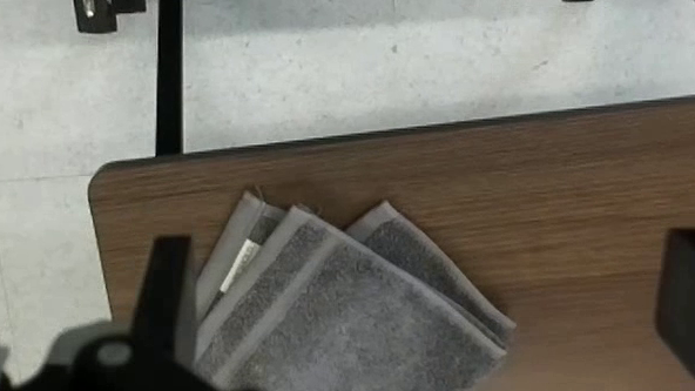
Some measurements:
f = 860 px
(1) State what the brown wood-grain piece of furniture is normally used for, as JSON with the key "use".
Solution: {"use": "putting things on or working at"}
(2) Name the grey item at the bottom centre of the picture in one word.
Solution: towel
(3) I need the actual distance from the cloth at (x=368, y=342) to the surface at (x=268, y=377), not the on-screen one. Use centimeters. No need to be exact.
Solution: 7
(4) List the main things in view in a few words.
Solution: grey towel, wooden table, pale floor, black gripper fingers
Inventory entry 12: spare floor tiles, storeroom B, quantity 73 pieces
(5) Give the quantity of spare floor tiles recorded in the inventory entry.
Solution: 73 pieces
